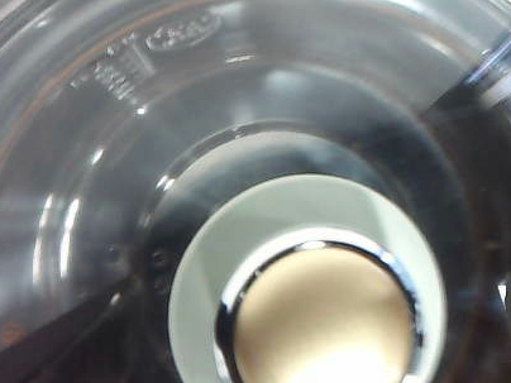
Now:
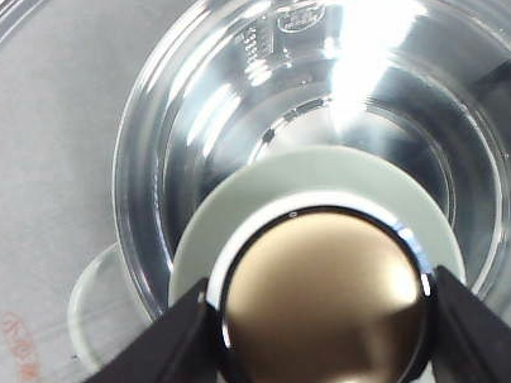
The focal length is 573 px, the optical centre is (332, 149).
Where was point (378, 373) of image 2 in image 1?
moved
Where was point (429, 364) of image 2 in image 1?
on the gripper
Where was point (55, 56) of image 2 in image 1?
out of view
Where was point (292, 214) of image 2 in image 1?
moved
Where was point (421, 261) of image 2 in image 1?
moved
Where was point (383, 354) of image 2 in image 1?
moved
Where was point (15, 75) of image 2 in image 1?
out of view
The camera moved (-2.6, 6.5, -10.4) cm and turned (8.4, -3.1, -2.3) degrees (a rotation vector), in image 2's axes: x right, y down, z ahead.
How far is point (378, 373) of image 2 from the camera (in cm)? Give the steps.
Same point in image 1: it moved, so can't triangulate
Estimated depth ≈ 10.7 cm
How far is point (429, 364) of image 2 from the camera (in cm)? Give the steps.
Same point in image 1: it moves with the camera, so can't triangulate
Estimated depth ≈ 10.9 cm
